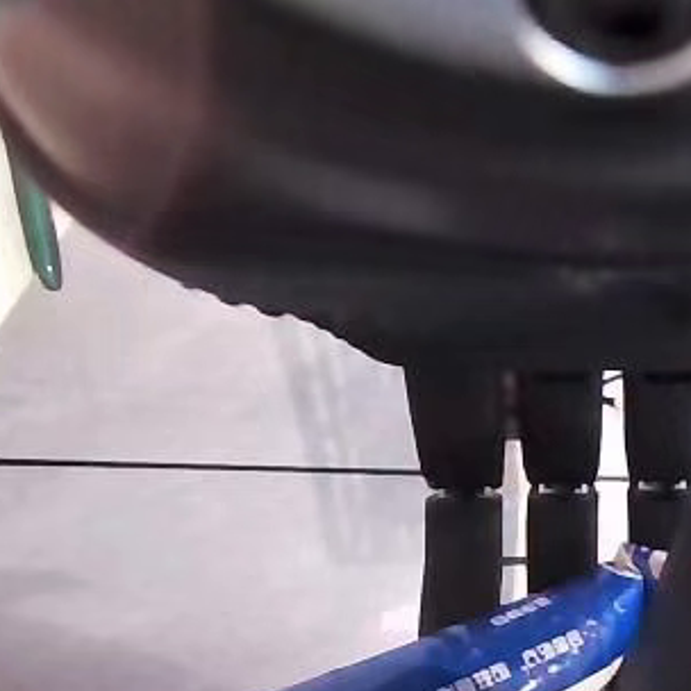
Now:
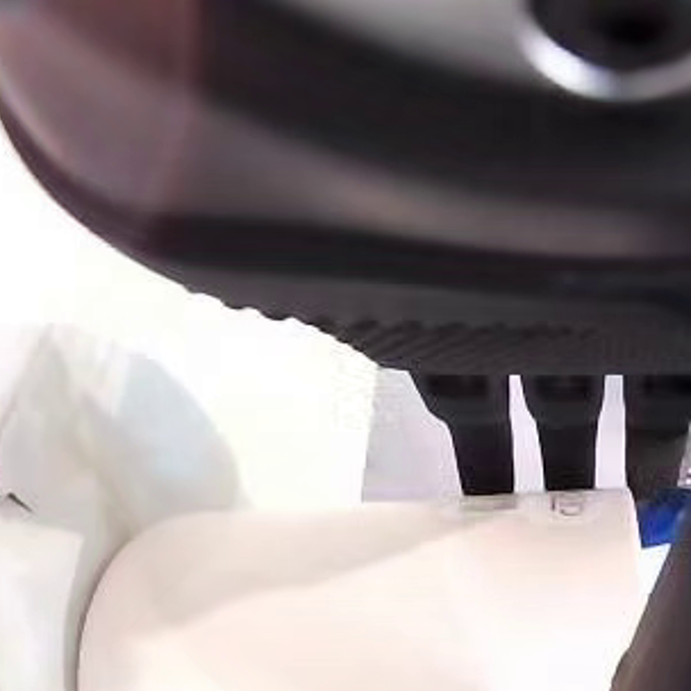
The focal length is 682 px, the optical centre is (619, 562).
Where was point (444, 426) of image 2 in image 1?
moved
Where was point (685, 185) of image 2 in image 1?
on the gripper
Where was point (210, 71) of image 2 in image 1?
on the gripper
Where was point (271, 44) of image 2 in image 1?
on the gripper
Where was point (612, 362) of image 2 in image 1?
on the gripper
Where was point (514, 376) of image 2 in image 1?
on the gripper
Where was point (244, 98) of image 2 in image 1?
on the gripper
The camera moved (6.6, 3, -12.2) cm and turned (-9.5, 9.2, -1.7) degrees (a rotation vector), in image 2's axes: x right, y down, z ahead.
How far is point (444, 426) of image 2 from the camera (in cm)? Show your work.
In image 1: it moved, so can't triangulate
Depth ≈ 5.3 cm
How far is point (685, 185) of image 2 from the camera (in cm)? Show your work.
In image 1: it moves with the camera, so can't triangulate
Depth ≈ 4.5 cm
